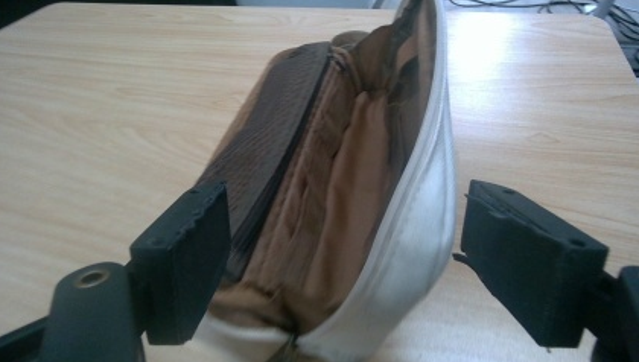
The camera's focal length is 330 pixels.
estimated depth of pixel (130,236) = 22.1 cm
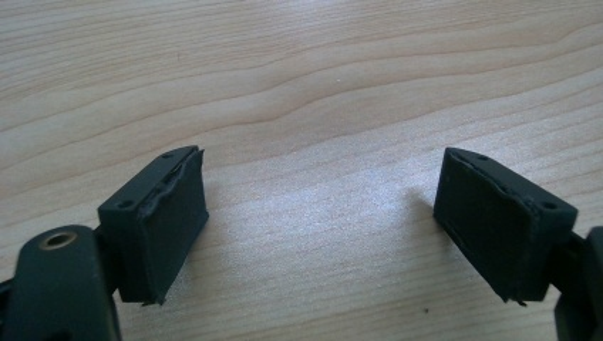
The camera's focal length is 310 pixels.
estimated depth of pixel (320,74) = 13.1 cm
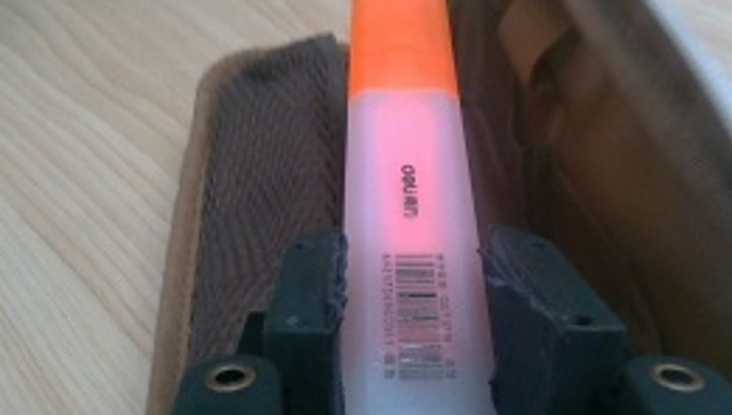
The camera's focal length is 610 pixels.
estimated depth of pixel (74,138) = 26.7 cm
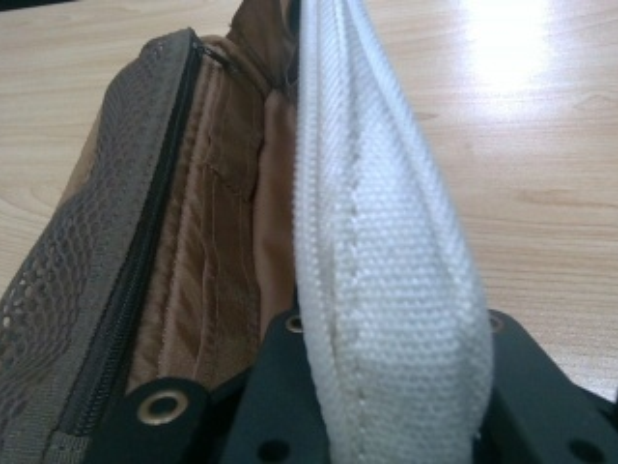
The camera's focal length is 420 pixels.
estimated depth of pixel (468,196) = 17.2 cm
